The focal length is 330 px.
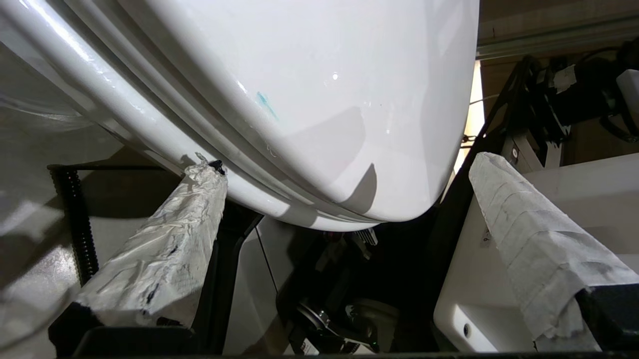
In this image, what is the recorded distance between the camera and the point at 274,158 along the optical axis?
0.427ft

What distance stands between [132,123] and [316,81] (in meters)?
0.07

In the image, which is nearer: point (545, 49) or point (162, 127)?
point (162, 127)

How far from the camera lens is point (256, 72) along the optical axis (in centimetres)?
11.2

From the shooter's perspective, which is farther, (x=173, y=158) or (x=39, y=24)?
(x=173, y=158)

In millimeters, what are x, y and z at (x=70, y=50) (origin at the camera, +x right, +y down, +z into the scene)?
(-71, -38, 92)

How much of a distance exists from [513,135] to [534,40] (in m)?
0.88

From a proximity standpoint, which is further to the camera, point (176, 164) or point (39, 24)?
point (176, 164)

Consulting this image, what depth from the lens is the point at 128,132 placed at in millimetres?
116

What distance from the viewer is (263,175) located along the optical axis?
14.0cm

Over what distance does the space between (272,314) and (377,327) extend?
12.8 centimetres

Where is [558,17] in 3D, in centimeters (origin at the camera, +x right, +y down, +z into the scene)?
(76.4, -53.6, 101.9)

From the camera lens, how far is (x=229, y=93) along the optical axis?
0.11 meters

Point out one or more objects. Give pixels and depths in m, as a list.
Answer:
- cleaner (264, 103): 0.115 m
- toilet bowl (309, 100): 0.132 m

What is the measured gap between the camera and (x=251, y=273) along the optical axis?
36.9cm

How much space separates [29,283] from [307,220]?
42.8 centimetres

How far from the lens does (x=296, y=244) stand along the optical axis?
42.7 cm

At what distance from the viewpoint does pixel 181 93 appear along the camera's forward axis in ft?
0.35
